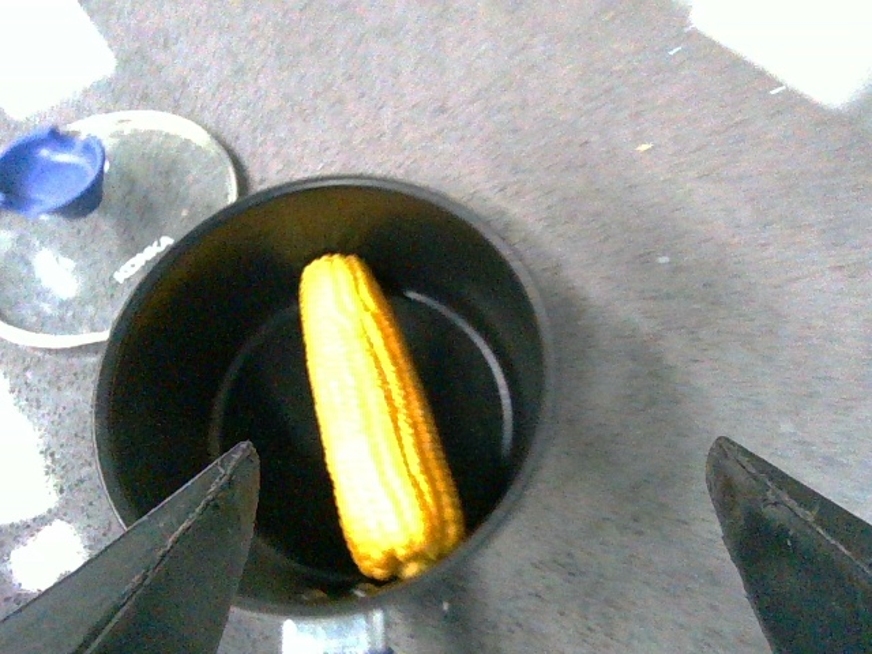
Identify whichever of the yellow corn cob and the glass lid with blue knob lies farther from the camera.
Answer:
The glass lid with blue knob
